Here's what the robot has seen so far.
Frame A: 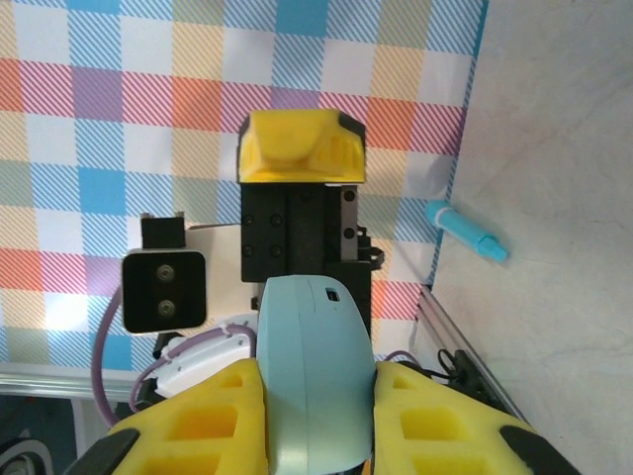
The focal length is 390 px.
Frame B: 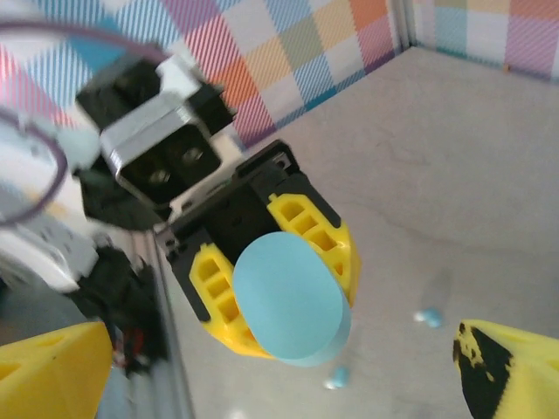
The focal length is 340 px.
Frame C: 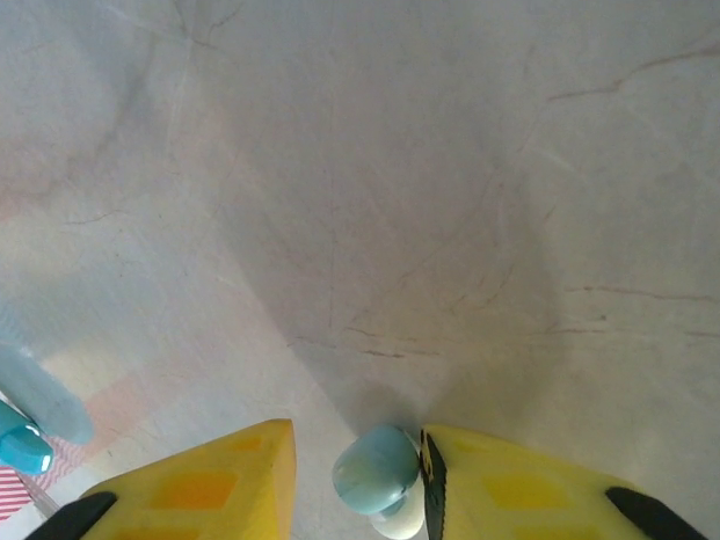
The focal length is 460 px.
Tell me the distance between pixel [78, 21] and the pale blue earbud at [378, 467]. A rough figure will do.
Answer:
Somewhere around 12 cm.
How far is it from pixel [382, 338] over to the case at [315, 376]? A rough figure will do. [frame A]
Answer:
They're about 79 cm apart.
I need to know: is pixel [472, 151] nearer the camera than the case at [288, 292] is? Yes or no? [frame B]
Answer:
No
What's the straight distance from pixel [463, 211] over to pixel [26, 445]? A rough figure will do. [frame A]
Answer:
That's roughly 330 cm.
